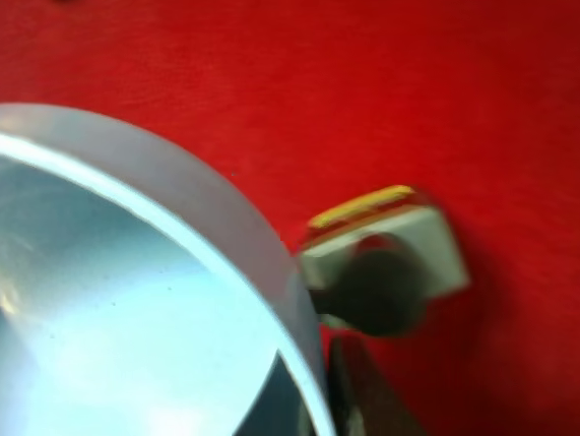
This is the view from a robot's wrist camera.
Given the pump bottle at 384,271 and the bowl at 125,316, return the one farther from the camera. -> pump bottle
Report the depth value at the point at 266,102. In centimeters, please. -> 33.7
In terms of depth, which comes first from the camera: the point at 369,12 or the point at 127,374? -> point at 127,374
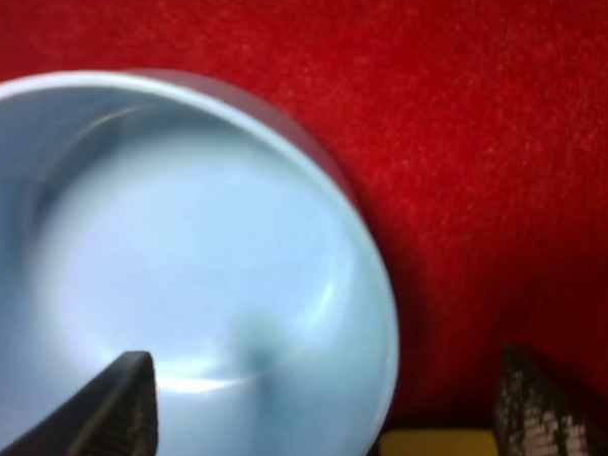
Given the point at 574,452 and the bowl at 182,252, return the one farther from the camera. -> bowl at 182,252
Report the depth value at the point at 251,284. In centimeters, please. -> 17.5
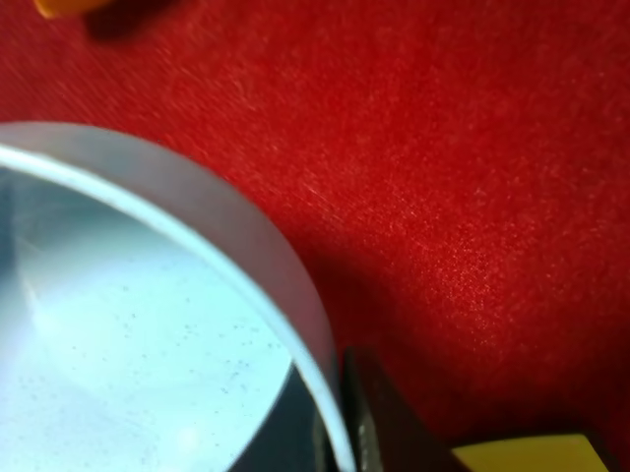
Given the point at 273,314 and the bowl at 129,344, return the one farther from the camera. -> bowl at 129,344
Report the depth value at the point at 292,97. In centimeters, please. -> 19.7
